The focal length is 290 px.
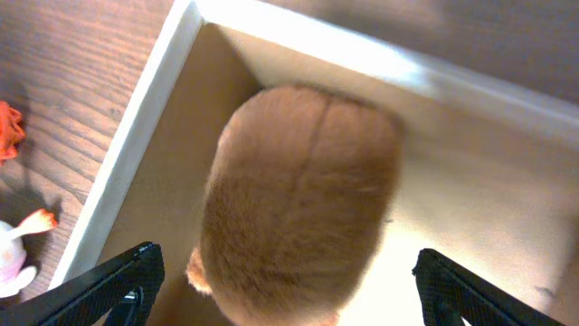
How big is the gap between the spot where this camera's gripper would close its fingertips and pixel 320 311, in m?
0.027

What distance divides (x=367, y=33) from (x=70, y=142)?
220 millimetres

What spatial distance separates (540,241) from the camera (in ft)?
0.508

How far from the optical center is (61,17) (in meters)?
0.223

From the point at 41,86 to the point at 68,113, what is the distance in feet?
0.112

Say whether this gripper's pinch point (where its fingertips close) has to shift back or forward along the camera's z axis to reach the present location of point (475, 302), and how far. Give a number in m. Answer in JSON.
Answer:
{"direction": "back", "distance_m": 0.027}

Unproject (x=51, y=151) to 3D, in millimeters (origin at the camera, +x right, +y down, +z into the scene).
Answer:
(-174, -7, 215)

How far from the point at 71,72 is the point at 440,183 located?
26.3 centimetres

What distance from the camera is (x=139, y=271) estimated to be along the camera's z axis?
0.273 ft

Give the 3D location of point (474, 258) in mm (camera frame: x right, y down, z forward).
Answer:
(102, 53, 159)

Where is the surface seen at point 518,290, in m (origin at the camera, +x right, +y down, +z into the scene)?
(0.124, 0.068, 0.155)

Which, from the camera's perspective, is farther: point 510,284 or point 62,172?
point 62,172

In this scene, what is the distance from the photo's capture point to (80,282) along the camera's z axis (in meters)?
0.065

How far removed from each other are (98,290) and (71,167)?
0.610 ft

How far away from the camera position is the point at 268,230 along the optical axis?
0.356ft

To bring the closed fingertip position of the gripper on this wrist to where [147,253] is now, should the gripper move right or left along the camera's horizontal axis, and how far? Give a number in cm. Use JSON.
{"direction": "left", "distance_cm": 4.2}

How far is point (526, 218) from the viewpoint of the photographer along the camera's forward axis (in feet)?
0.513

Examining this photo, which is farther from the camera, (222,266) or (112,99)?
(112,99)

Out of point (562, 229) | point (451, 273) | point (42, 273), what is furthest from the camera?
point (42, 273)

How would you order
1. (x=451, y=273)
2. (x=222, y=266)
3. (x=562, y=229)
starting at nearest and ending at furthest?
(x=451, y=273), (x=222, y=266), (x=562, y=229)

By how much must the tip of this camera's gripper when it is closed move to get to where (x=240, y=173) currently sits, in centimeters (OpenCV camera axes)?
(-1.8, -3.0, 1.7)

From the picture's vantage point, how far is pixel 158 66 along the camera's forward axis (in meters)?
0.093

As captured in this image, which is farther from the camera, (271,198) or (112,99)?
(112,99)

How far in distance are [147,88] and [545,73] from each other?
0.201 m

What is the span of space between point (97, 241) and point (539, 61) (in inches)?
8.98

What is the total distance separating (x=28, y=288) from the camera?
208mm

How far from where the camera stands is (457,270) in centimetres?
7.7
